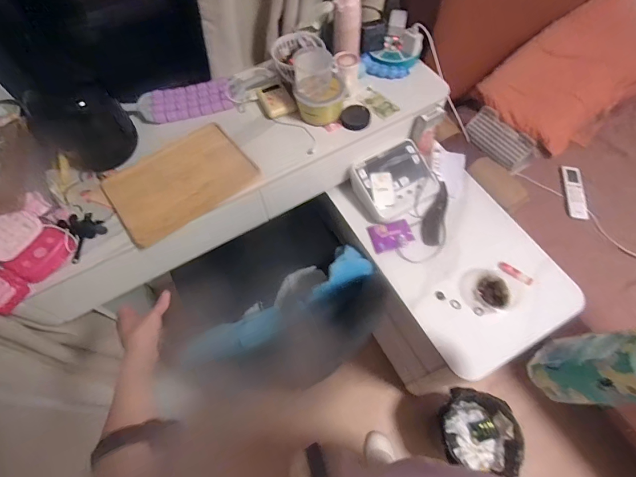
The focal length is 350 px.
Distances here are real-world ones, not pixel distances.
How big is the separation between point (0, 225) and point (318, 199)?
0.71 meters

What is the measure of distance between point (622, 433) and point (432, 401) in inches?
21.60

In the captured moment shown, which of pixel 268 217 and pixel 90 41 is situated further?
pixel 90 41

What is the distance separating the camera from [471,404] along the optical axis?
40.81 inches

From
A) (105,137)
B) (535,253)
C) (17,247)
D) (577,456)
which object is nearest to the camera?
(17,247)

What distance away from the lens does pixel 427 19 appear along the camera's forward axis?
945 millimetres

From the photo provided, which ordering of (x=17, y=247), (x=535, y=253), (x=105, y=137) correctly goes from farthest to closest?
(x=535, y=253) → (x=105, y=137) → (x=17, y=247)

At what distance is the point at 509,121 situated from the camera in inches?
43.74

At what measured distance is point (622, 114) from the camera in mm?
1181

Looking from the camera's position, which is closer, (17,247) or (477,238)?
(17,247)

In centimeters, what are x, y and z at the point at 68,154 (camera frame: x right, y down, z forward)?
(-55.8, -18.8, 78.1)

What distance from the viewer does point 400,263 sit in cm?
88.4

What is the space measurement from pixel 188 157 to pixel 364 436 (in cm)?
106.7

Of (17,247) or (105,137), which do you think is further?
(105,137)

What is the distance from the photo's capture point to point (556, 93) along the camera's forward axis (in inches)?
42.42

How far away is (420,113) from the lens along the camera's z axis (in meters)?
0.94

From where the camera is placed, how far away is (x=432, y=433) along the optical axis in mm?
1196

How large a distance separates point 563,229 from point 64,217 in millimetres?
1249

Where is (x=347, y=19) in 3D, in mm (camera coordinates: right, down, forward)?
(74, -536, 853)

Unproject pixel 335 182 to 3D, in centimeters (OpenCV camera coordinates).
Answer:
(4.9, -15.7, 97.8)

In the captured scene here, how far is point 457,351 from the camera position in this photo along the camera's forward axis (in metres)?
0.79

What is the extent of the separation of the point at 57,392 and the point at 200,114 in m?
0.83

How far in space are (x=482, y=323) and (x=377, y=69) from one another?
0.71 metres
